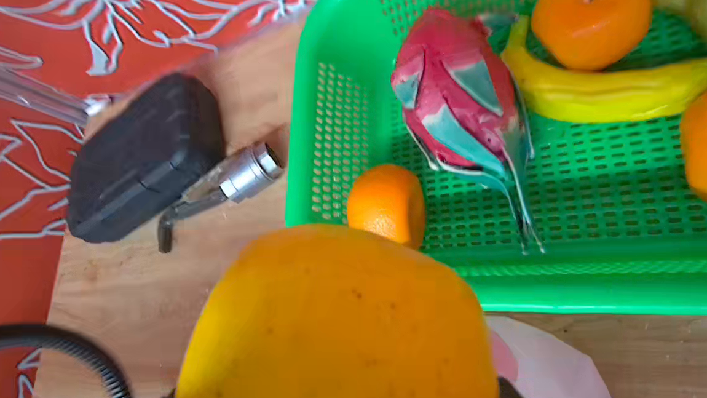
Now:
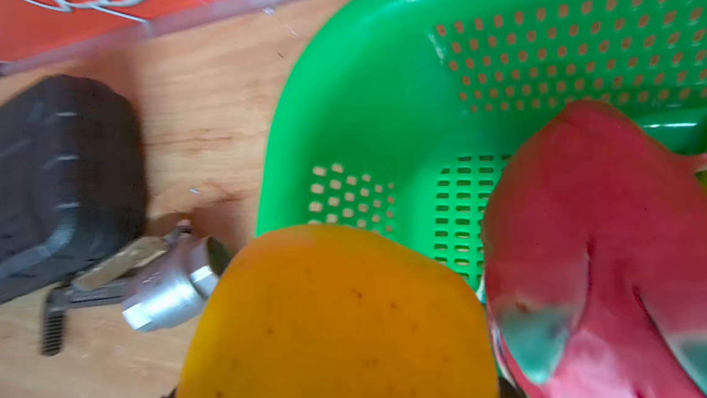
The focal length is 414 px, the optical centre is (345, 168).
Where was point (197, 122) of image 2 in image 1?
[254, 92]
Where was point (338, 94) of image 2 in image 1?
[328, 26]
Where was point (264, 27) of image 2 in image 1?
[292, 32]
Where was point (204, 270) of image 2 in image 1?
[266, 158]
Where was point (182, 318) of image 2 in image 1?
[256, 189]
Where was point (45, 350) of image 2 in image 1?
[161, 250]
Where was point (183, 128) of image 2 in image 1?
[245, 98]
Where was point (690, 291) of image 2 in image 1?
[453, 53]
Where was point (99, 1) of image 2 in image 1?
[189, 36]
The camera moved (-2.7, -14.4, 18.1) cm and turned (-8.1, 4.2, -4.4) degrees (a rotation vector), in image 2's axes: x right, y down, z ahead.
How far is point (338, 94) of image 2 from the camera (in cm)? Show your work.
Same point in image 1: (328, 26)
Lens distortion: small, but non-square pixels can throw off triangulation
Estimated depth ~ 17.1 cm
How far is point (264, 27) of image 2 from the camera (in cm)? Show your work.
Same point in image 1: (292, 32)
Lens distortion: small, but non-square pixels can throw off triangulation
Estimated depth ~ 33.5 cm
